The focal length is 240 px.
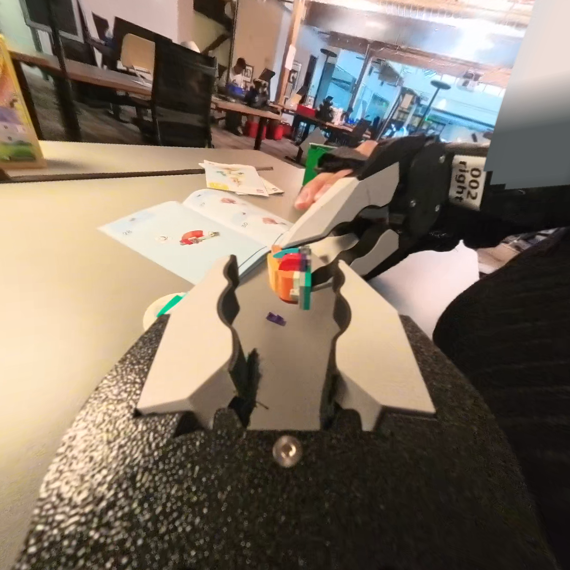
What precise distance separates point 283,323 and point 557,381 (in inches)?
7.31

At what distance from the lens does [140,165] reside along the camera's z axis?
46.1cm

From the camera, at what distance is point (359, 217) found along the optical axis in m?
0.211

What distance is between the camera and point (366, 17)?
16.189 feet

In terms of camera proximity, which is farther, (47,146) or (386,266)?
(47,146)

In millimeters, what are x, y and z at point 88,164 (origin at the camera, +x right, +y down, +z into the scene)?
(-333, -204, 404)

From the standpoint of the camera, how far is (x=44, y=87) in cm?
378.3

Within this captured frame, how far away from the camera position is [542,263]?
0.516ft

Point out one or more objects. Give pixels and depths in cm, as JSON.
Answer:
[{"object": "lego assembly", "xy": [290, 279], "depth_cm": 13.7}, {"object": "table", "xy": [77, 277], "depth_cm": 21.9}, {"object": "box", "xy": [14, 123], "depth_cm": 31.0}]

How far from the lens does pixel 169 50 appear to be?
5.007 feet

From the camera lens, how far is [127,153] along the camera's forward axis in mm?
490

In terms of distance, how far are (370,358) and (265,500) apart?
46 mm

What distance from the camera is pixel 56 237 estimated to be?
9.89 inches

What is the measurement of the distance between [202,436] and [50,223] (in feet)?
1.112

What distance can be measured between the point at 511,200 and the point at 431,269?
323 mm

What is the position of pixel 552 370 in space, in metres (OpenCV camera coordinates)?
(0.132, 0.042, 0.117)

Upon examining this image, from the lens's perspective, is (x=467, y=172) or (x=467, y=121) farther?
(x=467, y=121)

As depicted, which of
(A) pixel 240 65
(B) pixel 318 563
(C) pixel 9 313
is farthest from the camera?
(A) pixel 240 65
